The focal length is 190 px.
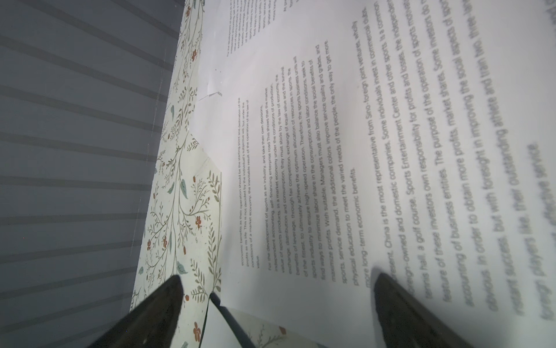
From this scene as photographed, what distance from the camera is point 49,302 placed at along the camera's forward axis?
33.5 cm

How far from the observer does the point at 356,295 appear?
0.104 meters

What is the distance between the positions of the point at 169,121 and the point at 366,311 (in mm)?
353

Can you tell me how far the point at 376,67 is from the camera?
4.25 inches

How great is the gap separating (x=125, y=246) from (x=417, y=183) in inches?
19.81

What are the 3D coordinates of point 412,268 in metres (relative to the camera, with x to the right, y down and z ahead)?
(0.061, 0.040, 0.089)

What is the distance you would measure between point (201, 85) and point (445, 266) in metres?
0.285

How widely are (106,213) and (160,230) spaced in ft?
0.466

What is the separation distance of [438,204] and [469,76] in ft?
0.170

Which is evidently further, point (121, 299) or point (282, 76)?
point (121, 299)

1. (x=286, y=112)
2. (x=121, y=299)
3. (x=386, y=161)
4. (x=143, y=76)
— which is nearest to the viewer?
(x=386, y=161)

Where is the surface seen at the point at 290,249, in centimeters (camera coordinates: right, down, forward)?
(0.9, 4.9, 13.5)

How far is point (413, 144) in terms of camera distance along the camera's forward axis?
93 millimetres

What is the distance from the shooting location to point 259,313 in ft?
0.492

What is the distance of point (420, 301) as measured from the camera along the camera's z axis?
86 millimetres

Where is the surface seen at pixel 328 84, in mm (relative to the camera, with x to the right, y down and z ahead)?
(33, -54, 127)

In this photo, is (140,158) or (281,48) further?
(140,158)

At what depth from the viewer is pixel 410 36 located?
3.85 inches

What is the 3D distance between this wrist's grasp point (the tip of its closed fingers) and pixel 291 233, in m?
0.045

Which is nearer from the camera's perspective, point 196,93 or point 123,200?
point 196,93

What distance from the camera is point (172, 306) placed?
8.5 cm

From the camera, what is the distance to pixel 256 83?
0.178m

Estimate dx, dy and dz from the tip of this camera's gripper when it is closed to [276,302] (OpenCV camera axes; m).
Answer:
(0.000, 0.035, 0.046)

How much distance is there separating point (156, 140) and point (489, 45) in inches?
17.87

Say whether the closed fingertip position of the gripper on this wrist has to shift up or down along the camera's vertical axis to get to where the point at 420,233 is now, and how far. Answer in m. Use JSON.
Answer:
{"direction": "up", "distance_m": 0.026}

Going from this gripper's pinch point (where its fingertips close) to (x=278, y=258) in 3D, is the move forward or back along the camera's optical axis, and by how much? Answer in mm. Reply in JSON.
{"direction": "forward", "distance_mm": 49}

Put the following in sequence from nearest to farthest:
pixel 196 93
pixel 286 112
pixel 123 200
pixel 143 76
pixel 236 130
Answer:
1. pixel 286 112
2. pixel 236 130
3. pixel 196 93
4. pixel 143 76
5. pixel 123 200
